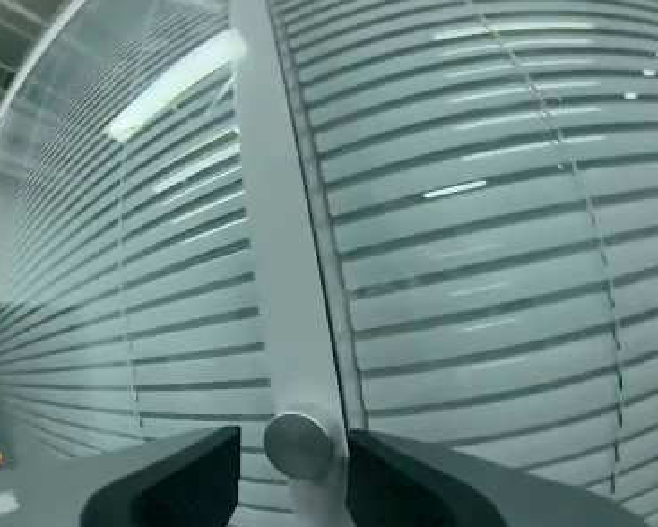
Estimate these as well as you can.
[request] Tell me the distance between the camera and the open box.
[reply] I can't spot any open box.
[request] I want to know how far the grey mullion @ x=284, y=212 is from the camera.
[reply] around 12.9 centimeters
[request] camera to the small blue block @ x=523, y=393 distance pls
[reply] I don't see the small blue block anywhere in the frame.
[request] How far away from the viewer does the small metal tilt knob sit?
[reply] around 9.1 centimeters
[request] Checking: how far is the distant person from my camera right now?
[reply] I can't see the distant person here.
